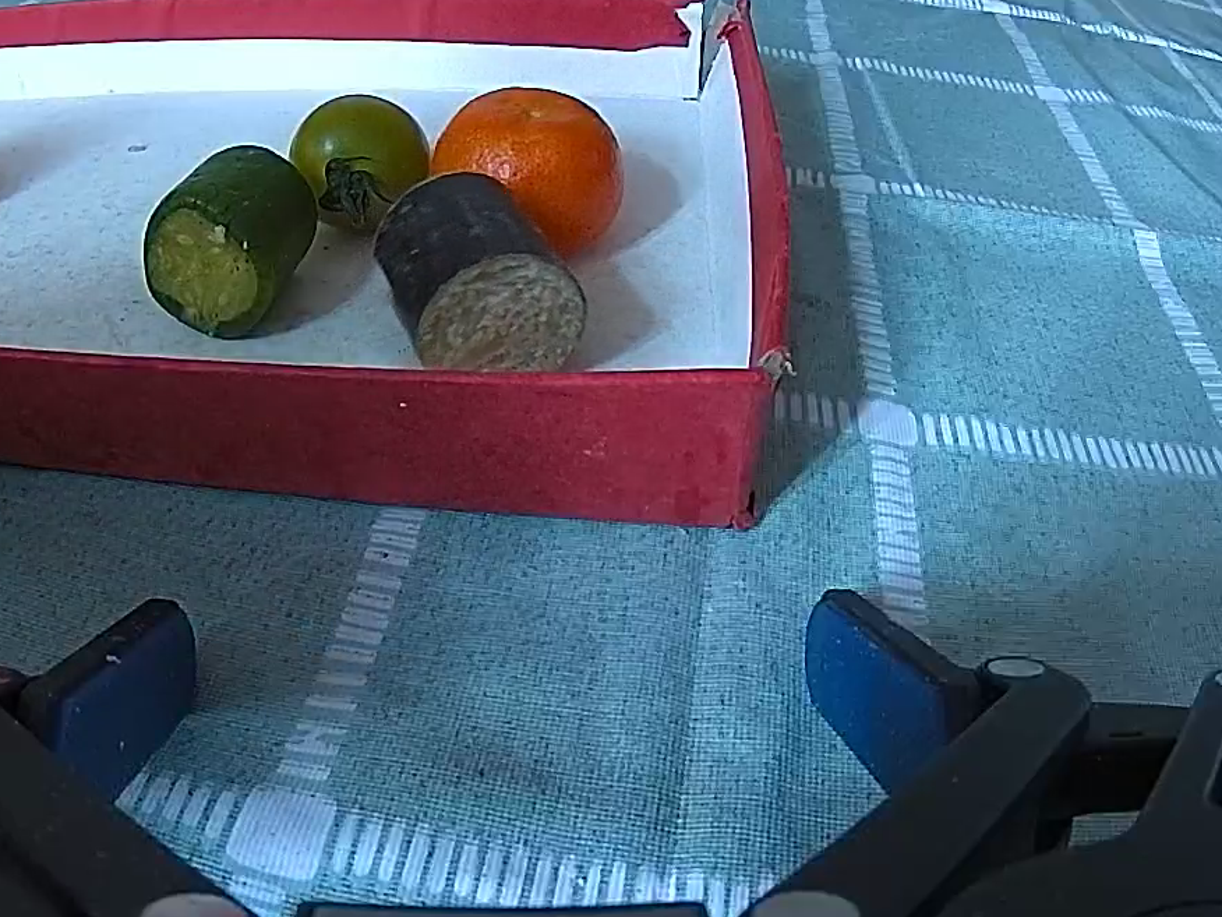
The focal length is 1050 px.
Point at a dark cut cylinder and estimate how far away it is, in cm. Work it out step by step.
Position in the image: (484, 295)
Edge pixels: (401, 317), (550, 247)
Apparent span = sqrt((550 - 401)^2 + (317 - 247)^2) = 165 px
Actual span: about 3.1 cm
Distance = focal length * actual span / apparent span = 1050 * 3.1 / 165 = 19.7 cm
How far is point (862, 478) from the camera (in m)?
0.19
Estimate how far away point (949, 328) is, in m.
0.23
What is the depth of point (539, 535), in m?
0.18
